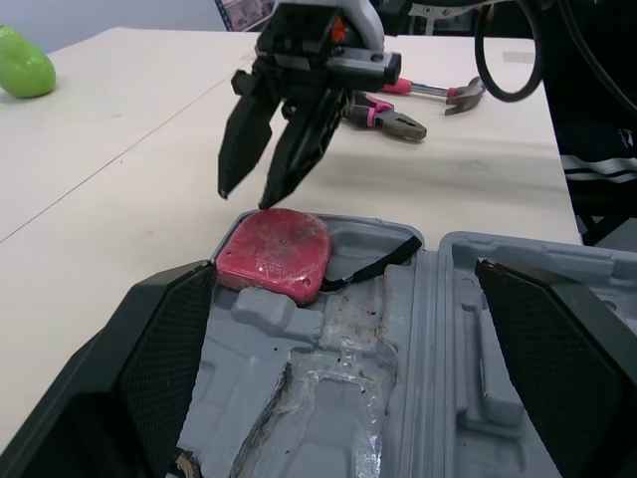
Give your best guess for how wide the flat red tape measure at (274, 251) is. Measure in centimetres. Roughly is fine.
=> It measures about 6 cm.
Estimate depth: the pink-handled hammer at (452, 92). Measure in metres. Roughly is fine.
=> Roughly 0.41 m from the viewpoint.
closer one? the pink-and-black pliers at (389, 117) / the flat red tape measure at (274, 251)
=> The flat red tape measure, it seems.
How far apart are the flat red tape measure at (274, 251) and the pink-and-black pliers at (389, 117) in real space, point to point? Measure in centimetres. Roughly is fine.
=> Just about 22 cm.
